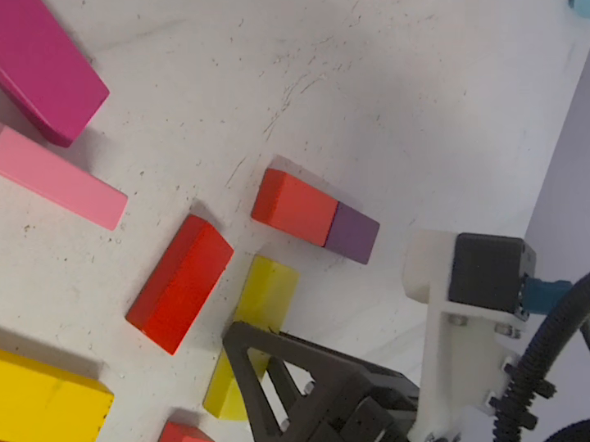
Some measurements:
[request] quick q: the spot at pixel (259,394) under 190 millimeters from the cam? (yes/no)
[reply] No
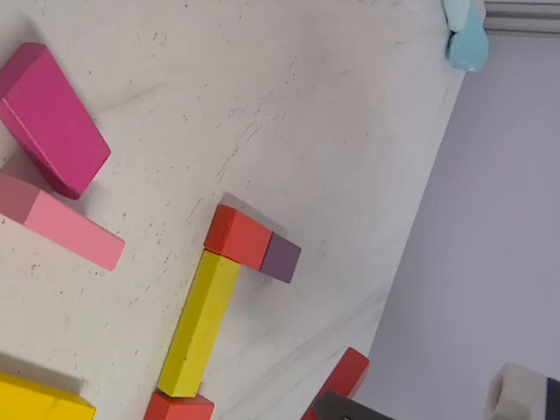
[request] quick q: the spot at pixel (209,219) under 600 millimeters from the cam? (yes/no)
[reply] Yes
